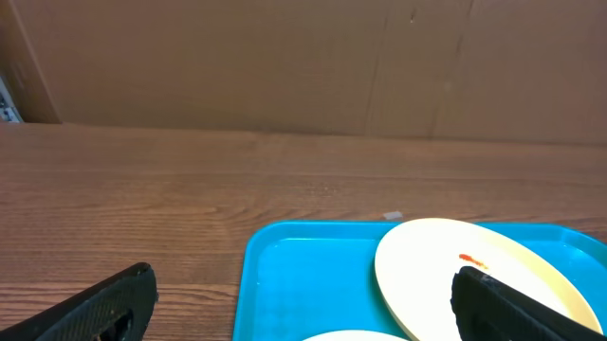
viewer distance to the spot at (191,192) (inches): 16
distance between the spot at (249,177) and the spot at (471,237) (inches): 12
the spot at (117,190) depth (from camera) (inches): 16
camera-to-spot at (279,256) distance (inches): 13
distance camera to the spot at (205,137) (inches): 22
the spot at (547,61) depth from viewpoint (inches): 22
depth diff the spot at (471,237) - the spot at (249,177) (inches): -4
